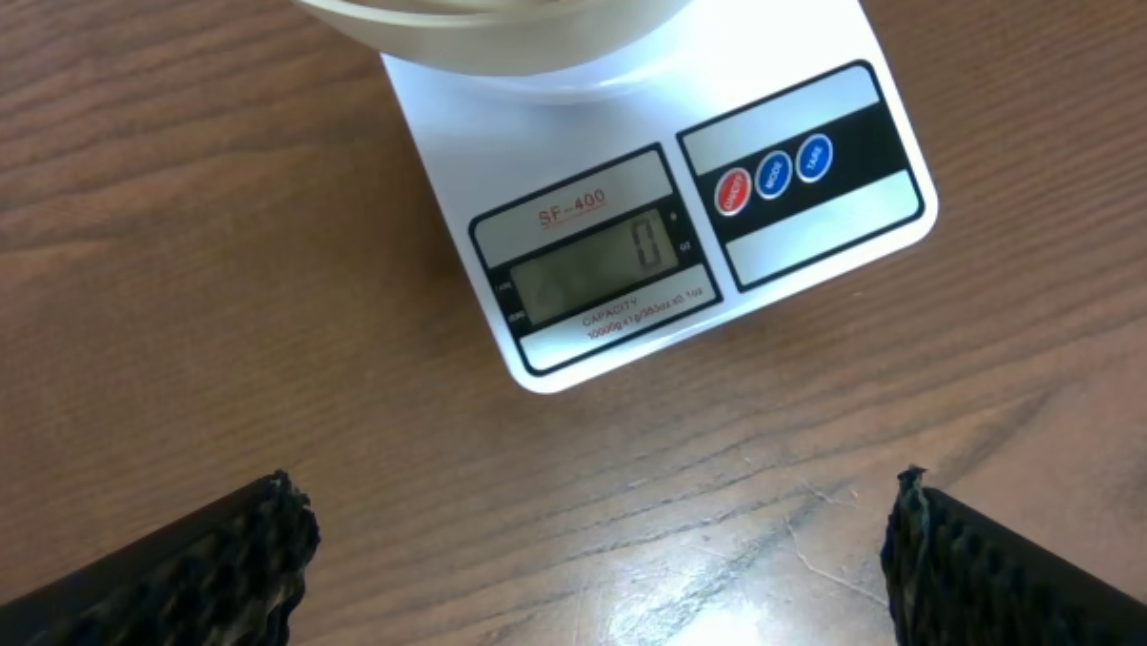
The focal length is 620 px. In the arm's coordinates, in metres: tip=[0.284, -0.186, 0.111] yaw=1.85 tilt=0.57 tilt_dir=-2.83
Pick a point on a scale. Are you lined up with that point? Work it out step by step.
Scale: at (681, 178)
Going straight down, the gripper lands at: (606, 439)
Gap right in the image ≈ 0.023 m
Gap up in the image ≈ 0.085 m
Image right, in the arm's axes = (cos(yaw), sin(yaw)) = (cos(1.85), sin(1.85)) = (-0.276, 0.961)
Image up, in the arm's axes = (-sin(yaw), cos(yaw)) = (-0.961, -0.276)
Move = gap right · image right + gap up · image up = 0.023 · (-0.276, 0.961) + 0.085 · (-0.961, -0.276) = (-0.088, -0.001) m
New position = tip + move = (0.284, -0.186) + (-0.088, -0.001) = (0.196, -0.187) m
Distance to move = √((-0.088)² + (-0.001)²) = 0.088 m
Lined up (within 0.02 m)? 0.088 ≥ 0.02, so no
